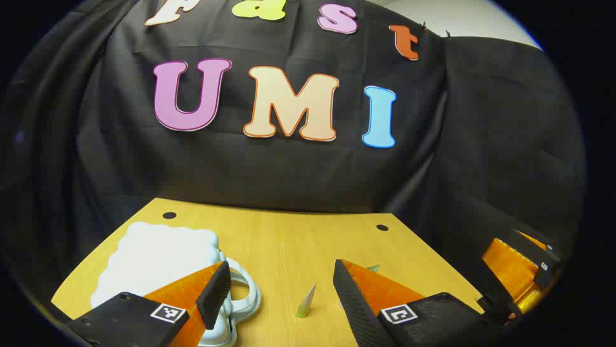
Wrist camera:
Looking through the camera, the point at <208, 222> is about 24.9 in away.
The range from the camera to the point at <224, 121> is 25.9 in.
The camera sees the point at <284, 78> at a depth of 25.3 in.
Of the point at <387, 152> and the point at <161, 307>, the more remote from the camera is the point at <387, 152>.
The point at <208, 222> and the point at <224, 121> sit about 16.4 in from each other.
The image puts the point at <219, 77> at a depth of 23.1 in.
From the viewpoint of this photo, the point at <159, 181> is 27.4 in away.
